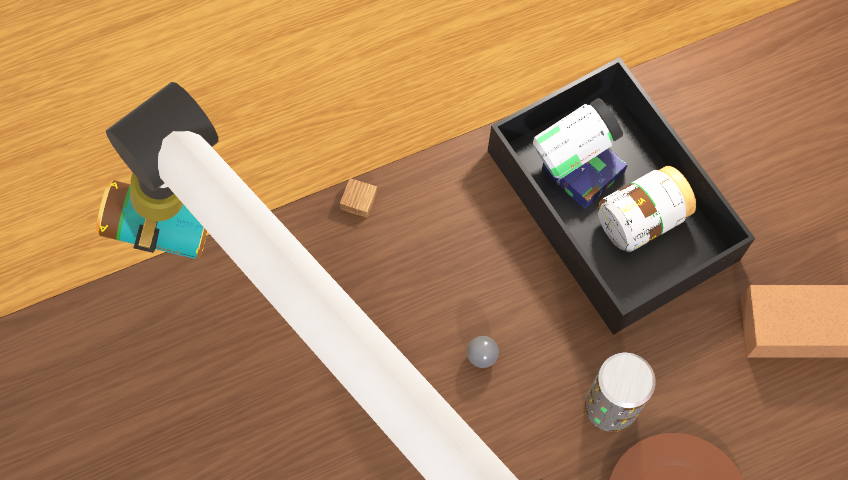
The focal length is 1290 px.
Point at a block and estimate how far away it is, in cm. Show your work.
Location: (358, 197)
Endpoints: (353, 213), (363, 182)
Span in the image = √((363 − 353)² + (213 − 182)²) = 33 px
Real span ≈ 4.5 cm
Depth = focal length × real span ÷ span in the image = 1290 × 4.5 ÷ 33 = 175.9 cm
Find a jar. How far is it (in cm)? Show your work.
Location: (646, 208)
Endpoints: (605, 231), (688, 185)
Span in the image = √((688 − 605)² + (231 − 185)²) = 95 px
Real span ≈ 12.1 cm
Depth = focal length × real span ÷ span in the image = 1290 × 12.1 ÷ 95 = 164.3 cm
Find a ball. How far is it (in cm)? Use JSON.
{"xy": [482, 351], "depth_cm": 158.2}
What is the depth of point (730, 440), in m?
1.586
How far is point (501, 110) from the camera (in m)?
2.544
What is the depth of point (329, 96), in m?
2.547
